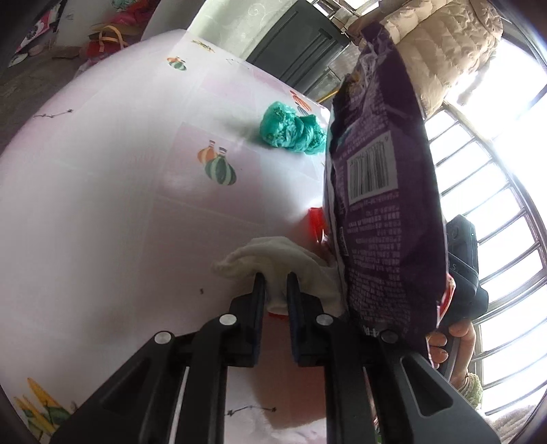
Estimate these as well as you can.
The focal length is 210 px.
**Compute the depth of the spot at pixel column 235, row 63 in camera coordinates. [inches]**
Looks like 13.7 in.

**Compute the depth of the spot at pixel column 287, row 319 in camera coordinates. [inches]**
Looks like 5.4 in.

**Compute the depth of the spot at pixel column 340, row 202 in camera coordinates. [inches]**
Looks like 4.7 in.

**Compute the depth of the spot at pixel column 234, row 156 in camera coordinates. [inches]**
Looks like 7.4 in.

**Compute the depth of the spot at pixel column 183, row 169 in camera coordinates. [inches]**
Looks like 5.6 in.

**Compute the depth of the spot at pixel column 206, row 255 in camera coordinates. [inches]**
Looks like 4.9 in.

